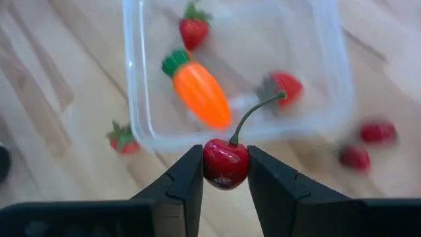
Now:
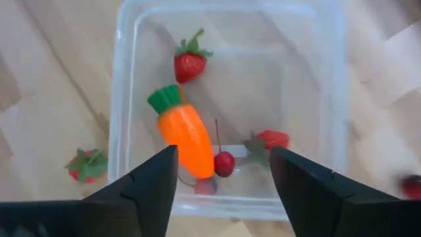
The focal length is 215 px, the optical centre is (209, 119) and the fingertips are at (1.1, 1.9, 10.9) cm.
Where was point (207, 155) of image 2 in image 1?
[221, 102]
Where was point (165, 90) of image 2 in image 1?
[173, 54]
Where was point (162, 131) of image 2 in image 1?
[178, 92]
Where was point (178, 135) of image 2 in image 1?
[191, 91]
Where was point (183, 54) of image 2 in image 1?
[184, 21]
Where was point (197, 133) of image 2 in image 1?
[208, 84]
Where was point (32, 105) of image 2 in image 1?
[82, 102]
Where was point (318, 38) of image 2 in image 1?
out of view
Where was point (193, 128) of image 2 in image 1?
[203, 81]
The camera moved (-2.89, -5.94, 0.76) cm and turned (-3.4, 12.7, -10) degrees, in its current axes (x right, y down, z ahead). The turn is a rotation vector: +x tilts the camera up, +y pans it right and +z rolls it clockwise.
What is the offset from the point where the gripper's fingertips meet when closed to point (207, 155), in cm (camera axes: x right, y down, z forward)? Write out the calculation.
In image 1: (221, 102)
Lens distortion: small
With the camera's turn undone = (221, 102) rotated by (3.4, -12.7, 10) degrees = (177, 87)
Shift in y = 87 − 155 = -68 px
Pixels from centre = 87 − 119 = -32 px
Depth = (focal length × move down − pixels from centre × move ahead) / shift = (215 × (-5.94) − (-32) × 0.76) / (-68) = (-1277.1 − (-24.32)) / (-68) = -1252.78 / (-68) = 18.4 cm
Right of the camera = (x − centre x) × depth / focal length = (207 − 209) × 18.4 / 215 = -0.2 cm
Down from the camera = (y − centre y) × depth / focal length = (155 − 119) × 18.4 / 215 = 3.1 cm
From the fingertips = (right, down, depth) − fingertips = (-0.2, 3.1, 18.4) − (1.1, 1.9, 10.9) = (-1.3, 1.2, 7.5) cm
Between the fingers? no
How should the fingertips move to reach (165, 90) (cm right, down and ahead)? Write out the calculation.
In image 1: (173, 54)
Lens distortion: small
With the camera's turn undone = (173, 54) rotated by (3.4, -12.7, 10) degrees = (135, 25)
Shift in y = 25 − 90 = -65 px
Pixels from centre = 25 − 119 = -94 px
Depth = (focal length × move down − pixels from centre × move ahead) / shift = (215 × (-5.94) − (-94) × 0.76) / (-65) = (-1277.1 − (-71.44)) / (-65) = -1205.66 / (-65) = 18.5 cm
Right of the camera = (x − centre x) × depth / focal length = (165 − 209) × 18.5 / 215 = -3.8 cm
Down from the camera = (y − centre y) × depth / focal length = (90 − 119) × 18.5 / 215 = -2.5 cm
From the fingertips = (right, down, depth) − fingertips = (-3.8, -2.5, 18.5) − (1.1, 1.9, 10.9) = (-4.9, -4.4, 7.6) cm
Between the fingers? no
